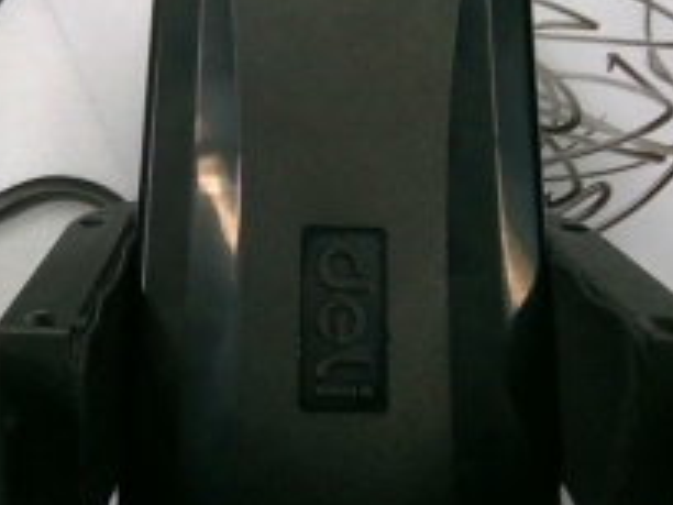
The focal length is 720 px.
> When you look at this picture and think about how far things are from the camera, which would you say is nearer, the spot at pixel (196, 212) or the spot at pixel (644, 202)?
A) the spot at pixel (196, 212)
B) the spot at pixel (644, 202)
A
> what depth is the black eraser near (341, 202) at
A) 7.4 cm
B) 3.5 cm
A
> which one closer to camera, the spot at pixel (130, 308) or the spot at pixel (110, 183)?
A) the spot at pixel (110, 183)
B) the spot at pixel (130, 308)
B
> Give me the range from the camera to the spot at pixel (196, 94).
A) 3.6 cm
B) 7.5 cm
B
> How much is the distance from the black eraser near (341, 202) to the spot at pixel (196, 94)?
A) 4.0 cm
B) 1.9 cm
B
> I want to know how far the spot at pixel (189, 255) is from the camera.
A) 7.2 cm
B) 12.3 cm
A
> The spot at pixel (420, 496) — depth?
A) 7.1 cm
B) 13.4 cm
A
